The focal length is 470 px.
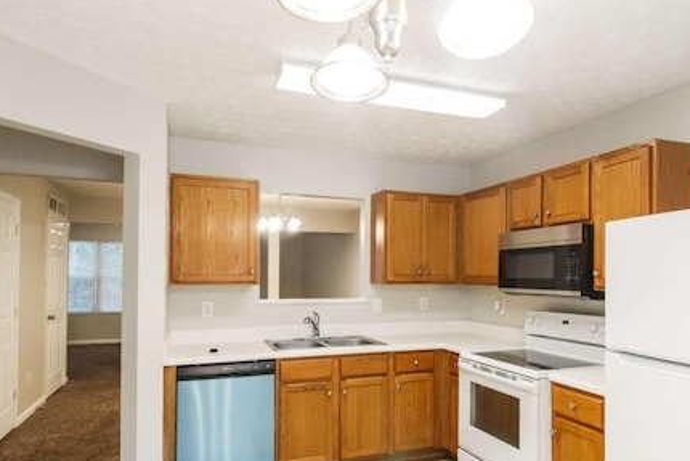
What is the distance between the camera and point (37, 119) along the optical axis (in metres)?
2.33

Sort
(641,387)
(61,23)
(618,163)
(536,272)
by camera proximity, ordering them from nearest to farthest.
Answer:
(641,387) → (61,23) → (618,163) → (536,272)

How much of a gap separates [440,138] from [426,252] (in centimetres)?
94

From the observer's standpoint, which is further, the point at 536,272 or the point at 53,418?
the point at 53,418

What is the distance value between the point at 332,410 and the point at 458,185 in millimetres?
2364

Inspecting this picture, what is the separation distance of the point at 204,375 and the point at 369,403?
3.84ft

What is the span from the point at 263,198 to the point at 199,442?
200cm

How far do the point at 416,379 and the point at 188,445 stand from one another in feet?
5.33

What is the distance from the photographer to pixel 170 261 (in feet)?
10.8

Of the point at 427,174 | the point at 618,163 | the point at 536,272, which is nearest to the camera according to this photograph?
the point at 618,163

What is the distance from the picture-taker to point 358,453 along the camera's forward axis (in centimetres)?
325

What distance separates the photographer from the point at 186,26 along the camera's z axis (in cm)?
210

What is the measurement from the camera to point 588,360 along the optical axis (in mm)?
2812

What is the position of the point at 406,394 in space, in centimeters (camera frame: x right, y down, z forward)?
(46, 122, 341)

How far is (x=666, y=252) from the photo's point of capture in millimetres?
1722

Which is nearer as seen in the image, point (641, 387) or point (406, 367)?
point (641, 387)

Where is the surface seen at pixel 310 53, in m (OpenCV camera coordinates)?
(-0.15, -0.81, 2.29)

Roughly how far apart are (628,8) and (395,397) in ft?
8.77

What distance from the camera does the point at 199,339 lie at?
142 inches

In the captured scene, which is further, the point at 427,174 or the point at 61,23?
the point at 427,174

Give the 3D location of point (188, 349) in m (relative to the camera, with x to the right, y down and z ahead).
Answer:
(-1.08, 0.83, 3.29)

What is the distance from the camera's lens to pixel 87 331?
8445mm

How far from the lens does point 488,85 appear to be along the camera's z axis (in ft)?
8.57
